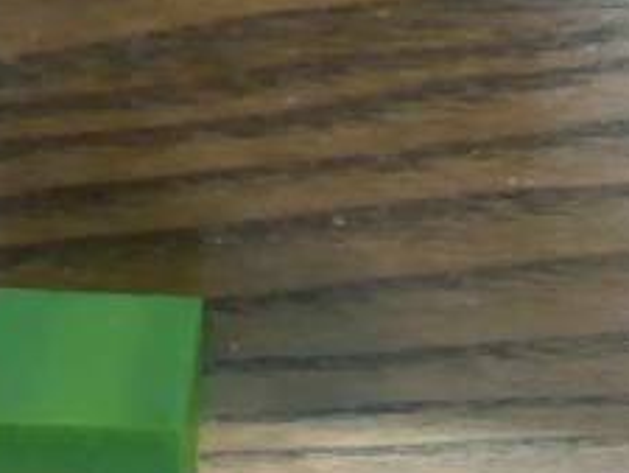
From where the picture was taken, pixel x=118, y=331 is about 10.0 cm away.
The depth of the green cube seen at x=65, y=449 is 8.6 cm.
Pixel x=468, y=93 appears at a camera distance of 10.1 cm.
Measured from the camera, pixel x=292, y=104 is 10.1 cm away.
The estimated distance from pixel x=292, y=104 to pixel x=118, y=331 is 3.1 cm.
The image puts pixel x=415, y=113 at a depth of 10.2 cm.
